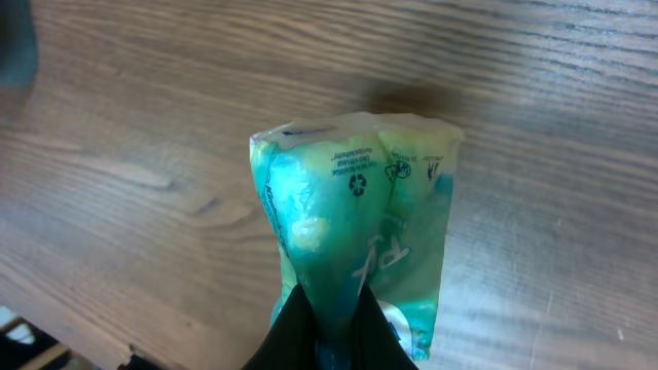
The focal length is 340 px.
Question: How far off is point column 265, row 96 from whoever took this picture?
A: 18.6 cm
B: 4.1 cm
C: 1.9 cm
D: 8.7 cm
Answer: A

Question: Who's farther from the camera here, point column 488, row 61 or point column 179, row 75?
A: point column 179, row 75
B: point column 488, row 61
Answer: A

Question: what is distance of point column 145, row 90 to the camera
A: 14.5 cm
B: 21.9 cm
Answer: B

Question: How far off is point column 57, row 242 from whoever took this picture?
A: 47.4 cm
B: 32.4 cm
Answer: B

Question: What's the distance from my viewpoint to point column 494, row 230?
A: 15.9 cm
B: 27.3 cm
Answer: A

Question: More than 30 cm between the camera and point column 470, row 88?
A: Yes
B: No
Answer: B

